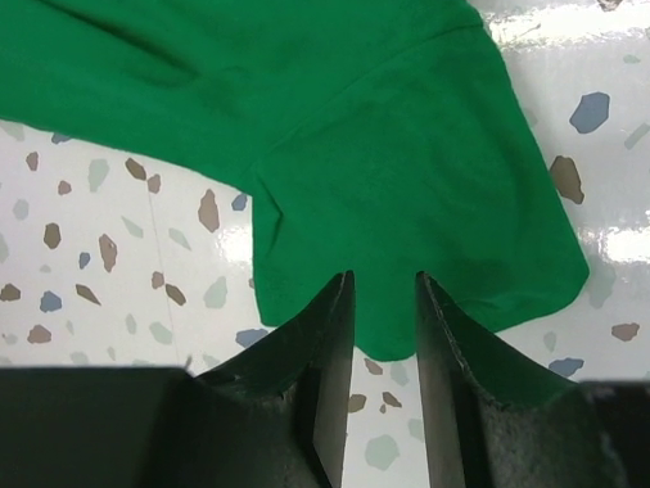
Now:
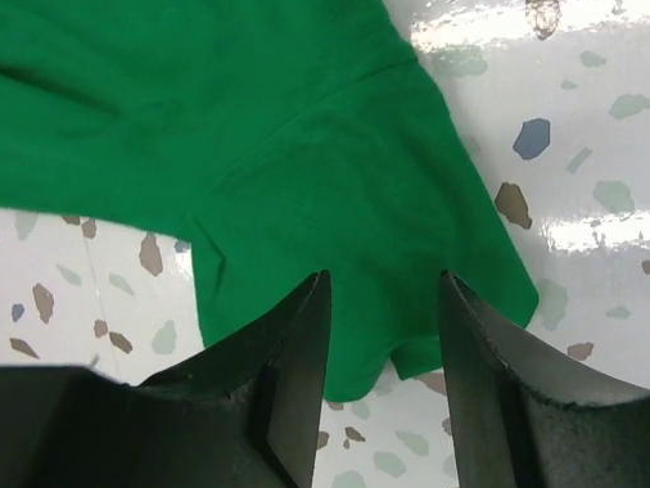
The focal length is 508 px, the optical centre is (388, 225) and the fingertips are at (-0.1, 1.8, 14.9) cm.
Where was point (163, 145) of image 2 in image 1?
[236, 103]
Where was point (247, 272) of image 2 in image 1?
[305, 228]
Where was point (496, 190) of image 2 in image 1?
[550, 163]
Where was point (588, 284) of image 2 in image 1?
[639, 263]
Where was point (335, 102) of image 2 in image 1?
[406, 59]
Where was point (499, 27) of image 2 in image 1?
out of view
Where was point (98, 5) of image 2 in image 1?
out of view
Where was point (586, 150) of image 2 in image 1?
[645, 126]
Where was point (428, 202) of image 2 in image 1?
[489, 166]
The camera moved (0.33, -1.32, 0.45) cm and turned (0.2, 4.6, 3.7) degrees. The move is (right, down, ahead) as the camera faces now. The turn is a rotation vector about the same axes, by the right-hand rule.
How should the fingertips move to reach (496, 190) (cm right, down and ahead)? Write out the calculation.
Match in image 1: (550, 163)
Lens distortion: small
Without the rotation = (550, 163) rotated by (-0.2, -4.6, -3.7) degrees = (502, 157)
Disparity in y = 157 - 190 = -33 px
Pixels from centre = 157 - 225 = -68 px
Depth = (focal length * move down - pixels from centre * move ahead) / disparity = (508 * (-1.32) - (-68) * 0.45) / (-33) = (-670.56 - (-30.6)) / (-33) = -639.96 / (-33) = 19.4 cm
Right of the camera = (x - centre x) * depth / focal length = (496 - 388) * 19.4 / 508 = 4.1 cm
Down from the camera = (y - centre y) * depth / focal length = (190 - 225) * 19.4 / 508 = -1.3 cm
Offset = (right, down, depth) - fingertips = (4.1, -1.3, 19.4) - (-0.1, 1.8, 14.9) = (4.2, -3.1, 4.5) cm
Would the fingertips close on that exact spot? no
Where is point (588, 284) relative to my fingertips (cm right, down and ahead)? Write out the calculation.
Match in image 1: (639, 263)
Lens distortion: small
Without the rotation = (639, 263) rotated by (-0.2, -4.6, -3.7) degrees = (592, 249)
Disparity in y = 249 - 284 = -35 px
Pixels from centre = 249 - 225 = 24 px
Depth = (focal length * move down - pixels from centre * move ahead) / disparity = (508 * (-1.32) - 24 * 0.45) / (-35) = (-670.56 - 10.8) / (-35) = -681.36 / (-35) = 19.5 cm
Right of the camera = (x - centre x) * depth / focal length = (588 - 388) * 19.5 / 508 = 7.7 cm
Down from the camera = (y - centre y) * depth / focal length = (284 - 225) * 19.5 / 508 = 2.3 cm
Offset = (right, down, depth) - fingertips = (7.7, 2.3, 19.5) - (-0.1, 1.8, 14.9) = (7.8, 0.5, 4.6) cm
Would the fingertips close on that exact spot? no
